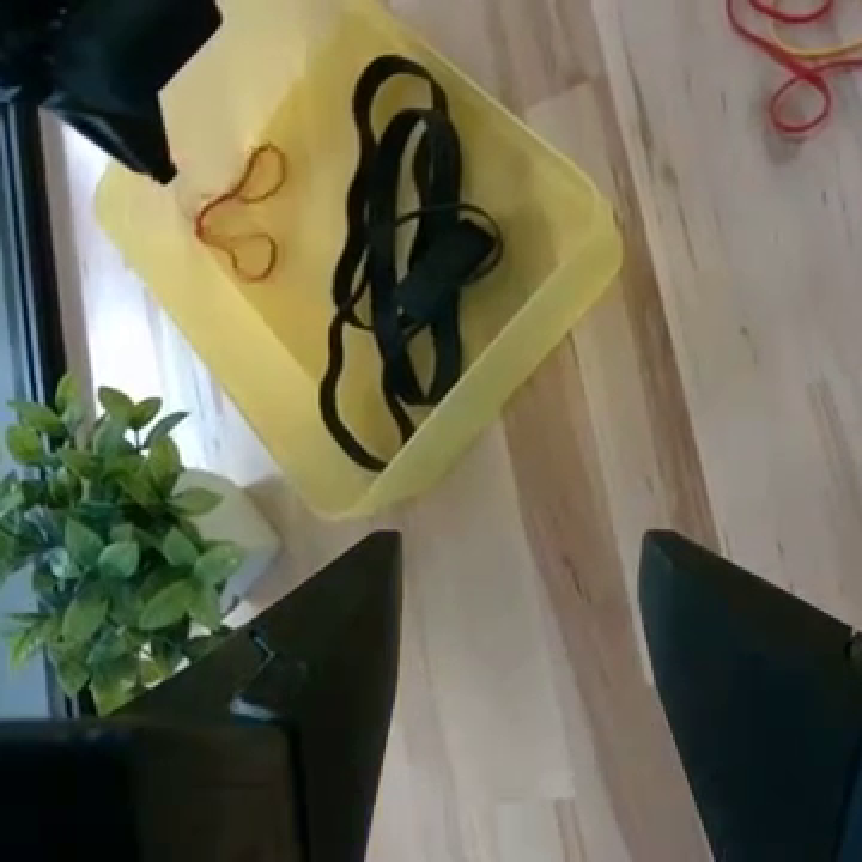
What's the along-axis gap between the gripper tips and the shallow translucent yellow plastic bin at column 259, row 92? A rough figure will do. 391 mm
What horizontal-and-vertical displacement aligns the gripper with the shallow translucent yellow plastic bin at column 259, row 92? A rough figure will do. 131 mm left / 91 mm up
